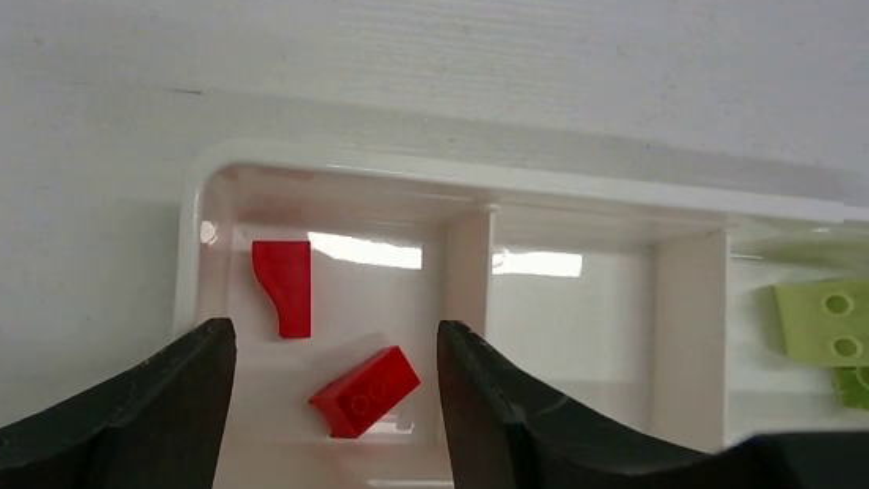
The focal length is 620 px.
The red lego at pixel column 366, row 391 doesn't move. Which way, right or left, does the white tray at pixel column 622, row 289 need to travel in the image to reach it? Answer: Left
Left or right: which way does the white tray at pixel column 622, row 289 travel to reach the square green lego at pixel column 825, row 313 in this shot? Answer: Right
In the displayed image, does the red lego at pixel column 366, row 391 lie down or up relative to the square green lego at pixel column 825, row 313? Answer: Down
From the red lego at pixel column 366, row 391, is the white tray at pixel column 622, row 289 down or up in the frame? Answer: Up
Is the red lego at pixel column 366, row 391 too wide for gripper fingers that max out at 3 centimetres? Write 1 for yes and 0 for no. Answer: 0
